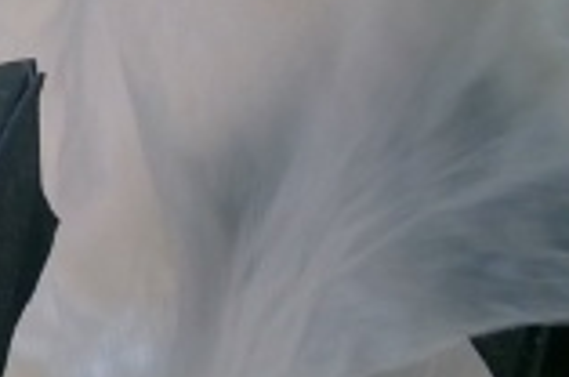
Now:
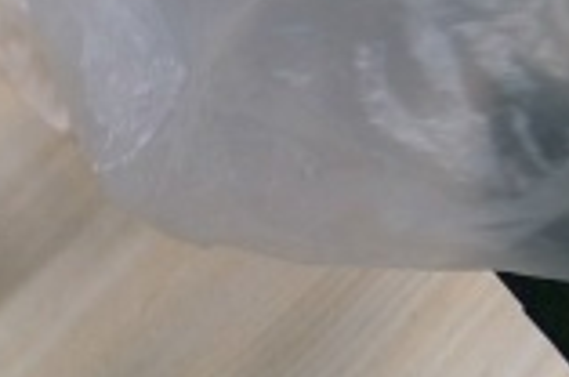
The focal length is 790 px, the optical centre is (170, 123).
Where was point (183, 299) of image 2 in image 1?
out of view
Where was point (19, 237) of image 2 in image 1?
out of view
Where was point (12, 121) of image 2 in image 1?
out of view
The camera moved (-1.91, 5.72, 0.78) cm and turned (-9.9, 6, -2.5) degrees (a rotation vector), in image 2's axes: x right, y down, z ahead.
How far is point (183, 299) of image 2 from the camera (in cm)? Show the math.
In image 1: out of view, so can't triangulate
Depth ≈ 18.8 cm
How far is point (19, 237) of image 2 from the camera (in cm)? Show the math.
In image 1: out of view, so can't triangulate
Depth ≈ 19.3 cm
